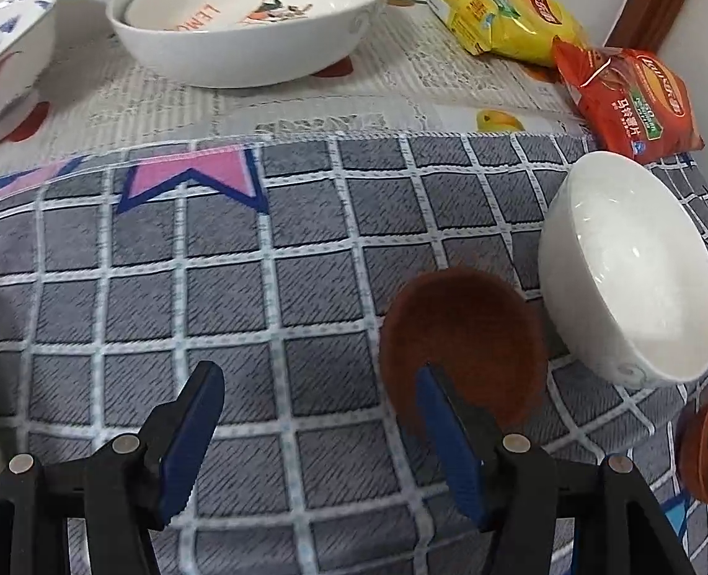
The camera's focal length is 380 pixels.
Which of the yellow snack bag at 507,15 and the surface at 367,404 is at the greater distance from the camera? The yellow snack bag at 507,15
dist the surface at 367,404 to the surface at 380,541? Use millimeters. 58 millimeters
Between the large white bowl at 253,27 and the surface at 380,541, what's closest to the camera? The surface at 380,541
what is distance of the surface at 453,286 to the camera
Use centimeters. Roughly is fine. 15 centimeters
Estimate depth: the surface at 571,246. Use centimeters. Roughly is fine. 13 centimeters
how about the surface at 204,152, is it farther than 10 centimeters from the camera Yes
